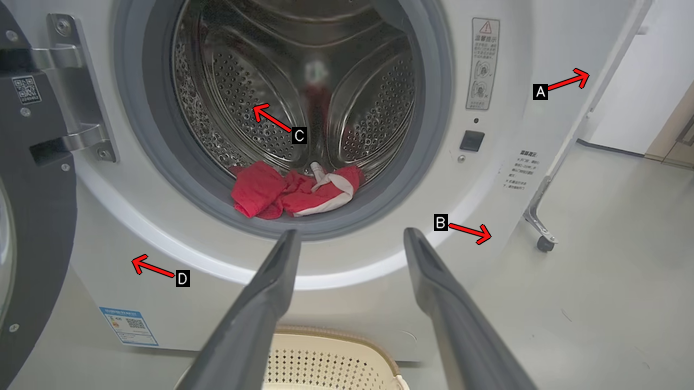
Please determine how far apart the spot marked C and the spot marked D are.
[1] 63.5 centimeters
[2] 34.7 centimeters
[2] 34.7 centimeters
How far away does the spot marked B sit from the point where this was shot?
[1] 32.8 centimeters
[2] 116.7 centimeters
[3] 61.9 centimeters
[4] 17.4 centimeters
[1] 32.8 centimeters
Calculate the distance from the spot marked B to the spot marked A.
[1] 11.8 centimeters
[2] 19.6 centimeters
[2] 19.6 centimeters
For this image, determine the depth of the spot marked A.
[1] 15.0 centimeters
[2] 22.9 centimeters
[2] 22.9 centimeters
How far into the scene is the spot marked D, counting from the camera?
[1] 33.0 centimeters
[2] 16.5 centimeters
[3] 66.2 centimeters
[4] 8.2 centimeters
[1] 33.0 centimeters
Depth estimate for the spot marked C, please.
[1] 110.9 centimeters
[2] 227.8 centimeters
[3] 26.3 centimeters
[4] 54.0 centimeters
[4] 54.0 centimeters
